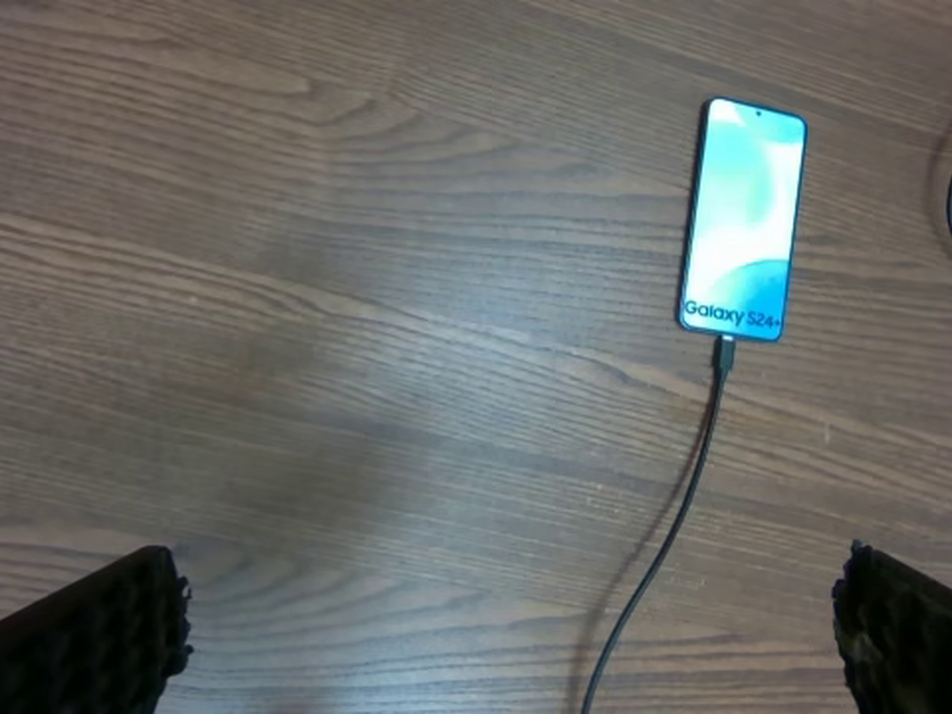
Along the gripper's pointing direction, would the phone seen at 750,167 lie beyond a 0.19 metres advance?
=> Yes
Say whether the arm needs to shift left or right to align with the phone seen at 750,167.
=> Right
